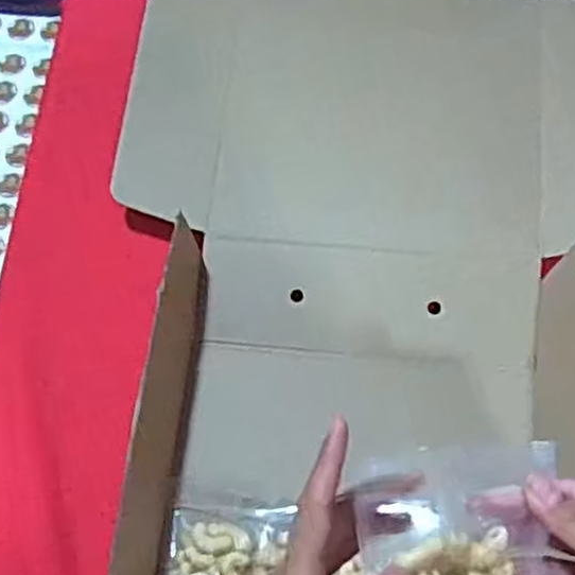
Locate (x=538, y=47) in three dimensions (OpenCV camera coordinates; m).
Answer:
(0.242, -0.229, 0.784)

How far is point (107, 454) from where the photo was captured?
2.051 feet

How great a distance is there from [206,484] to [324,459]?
0.300 m

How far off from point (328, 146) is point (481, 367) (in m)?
0.259

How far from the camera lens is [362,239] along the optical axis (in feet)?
2.354

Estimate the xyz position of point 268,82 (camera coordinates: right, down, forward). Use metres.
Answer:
(-0.019, -0.197, 0.776)

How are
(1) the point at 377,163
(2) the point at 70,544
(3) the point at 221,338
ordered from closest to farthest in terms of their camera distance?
(2) the point at 70,544
(3) the point at 221,338
(1) the point at 377,163

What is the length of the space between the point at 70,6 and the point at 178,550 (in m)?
0.616

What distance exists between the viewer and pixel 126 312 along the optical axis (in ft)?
2.270

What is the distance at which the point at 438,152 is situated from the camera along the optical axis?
0.755 metres

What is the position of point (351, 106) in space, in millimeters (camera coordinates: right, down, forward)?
(62, -174, 778)

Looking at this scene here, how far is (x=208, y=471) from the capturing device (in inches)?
24.63

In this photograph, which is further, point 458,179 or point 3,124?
point 3,124

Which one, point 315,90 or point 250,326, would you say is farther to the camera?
point 315,90

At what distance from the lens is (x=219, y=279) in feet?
2.297

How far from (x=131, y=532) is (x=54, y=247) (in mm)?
302

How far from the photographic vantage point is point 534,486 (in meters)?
0.358

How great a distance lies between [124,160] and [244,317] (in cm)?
18.9

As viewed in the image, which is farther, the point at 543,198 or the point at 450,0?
the point at 450,0

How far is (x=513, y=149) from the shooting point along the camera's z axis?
748 millimetres

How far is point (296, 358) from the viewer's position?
66.7cm

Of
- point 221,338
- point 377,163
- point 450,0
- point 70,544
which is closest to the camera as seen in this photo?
point 70,544

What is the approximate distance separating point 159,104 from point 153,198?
0.097 metres
